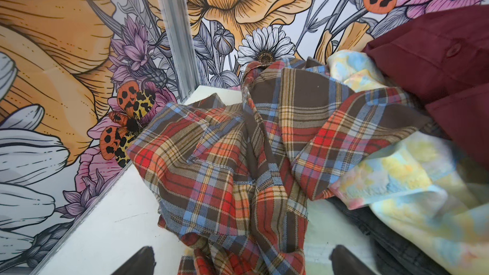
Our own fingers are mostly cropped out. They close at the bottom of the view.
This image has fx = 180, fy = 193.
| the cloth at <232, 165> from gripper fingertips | 4.1 in |
